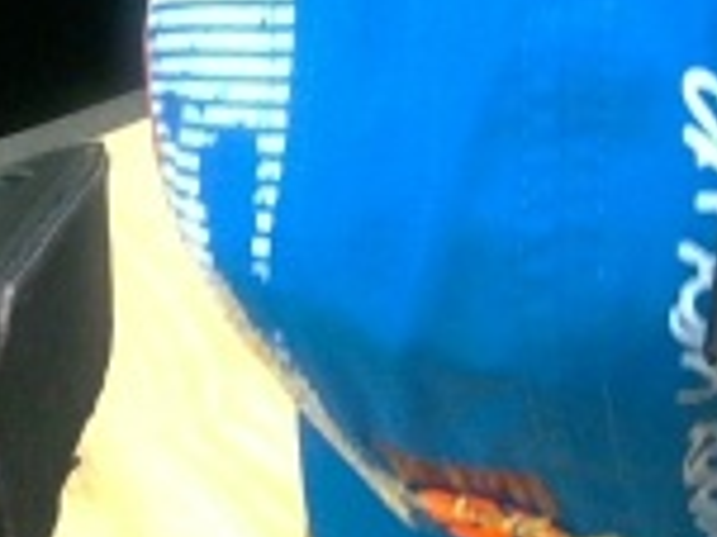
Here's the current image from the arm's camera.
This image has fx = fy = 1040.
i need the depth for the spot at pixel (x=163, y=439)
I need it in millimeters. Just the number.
375
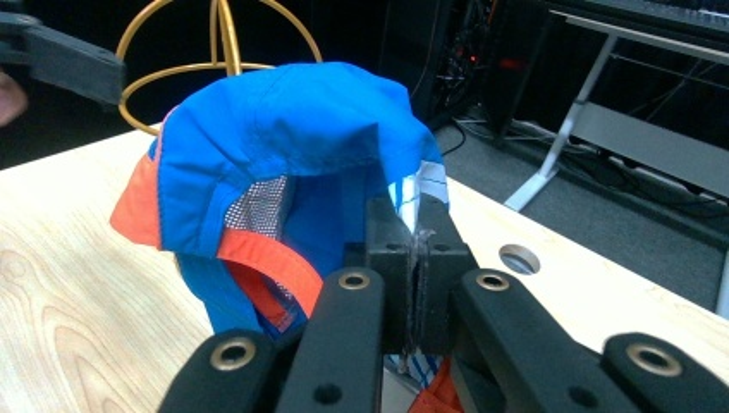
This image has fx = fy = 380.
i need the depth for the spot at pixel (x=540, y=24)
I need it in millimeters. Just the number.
1437
